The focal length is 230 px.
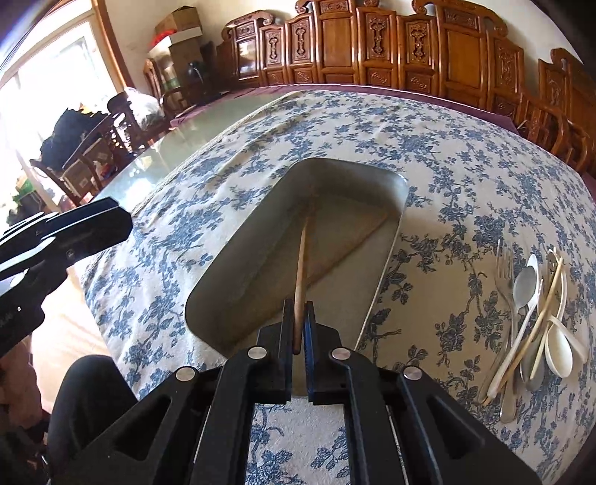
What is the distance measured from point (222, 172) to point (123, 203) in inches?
10.85

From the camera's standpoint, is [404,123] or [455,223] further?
[404,123]

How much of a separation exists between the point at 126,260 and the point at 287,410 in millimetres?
309

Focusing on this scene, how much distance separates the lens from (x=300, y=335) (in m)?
0.10

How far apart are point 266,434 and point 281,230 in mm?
196

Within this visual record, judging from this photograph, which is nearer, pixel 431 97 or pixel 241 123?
pixel 241 123

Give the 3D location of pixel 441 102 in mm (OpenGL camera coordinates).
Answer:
(669, 685, -729)

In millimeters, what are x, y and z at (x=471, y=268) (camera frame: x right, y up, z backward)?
(174, -16, -180)

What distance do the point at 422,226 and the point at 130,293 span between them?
36.6 cm

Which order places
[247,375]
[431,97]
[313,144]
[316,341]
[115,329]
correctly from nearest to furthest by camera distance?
[247,375] → [316,341] → [115,329] → [313,144] → [431,97]

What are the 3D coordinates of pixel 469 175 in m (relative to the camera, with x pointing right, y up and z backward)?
(0.258, 0.114, -0.256)

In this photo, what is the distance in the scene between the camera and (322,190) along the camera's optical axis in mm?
261

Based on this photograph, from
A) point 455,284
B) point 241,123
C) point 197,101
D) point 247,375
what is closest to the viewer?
point 247,375

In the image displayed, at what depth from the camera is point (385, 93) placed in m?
0.84

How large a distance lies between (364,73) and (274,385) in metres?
1.41

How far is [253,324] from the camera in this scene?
19.4 centimetres

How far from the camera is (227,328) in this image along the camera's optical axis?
0.631ft

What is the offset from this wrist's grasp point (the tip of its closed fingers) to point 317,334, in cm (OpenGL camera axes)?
(0.8, 0.1, 3.7)

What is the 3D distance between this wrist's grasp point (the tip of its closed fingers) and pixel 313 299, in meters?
0.07

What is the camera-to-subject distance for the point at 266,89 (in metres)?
1.21

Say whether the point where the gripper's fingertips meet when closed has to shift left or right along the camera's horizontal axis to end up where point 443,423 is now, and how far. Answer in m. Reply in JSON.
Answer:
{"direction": "right", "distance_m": 0.044}

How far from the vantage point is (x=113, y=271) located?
27.4cm

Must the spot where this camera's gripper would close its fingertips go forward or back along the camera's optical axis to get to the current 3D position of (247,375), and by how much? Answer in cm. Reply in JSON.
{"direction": "back", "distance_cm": 6.1}

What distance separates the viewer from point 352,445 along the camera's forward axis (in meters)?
0.04

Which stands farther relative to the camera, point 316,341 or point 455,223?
point 455,223

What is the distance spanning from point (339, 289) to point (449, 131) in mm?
419

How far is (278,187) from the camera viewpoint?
0.22 metres
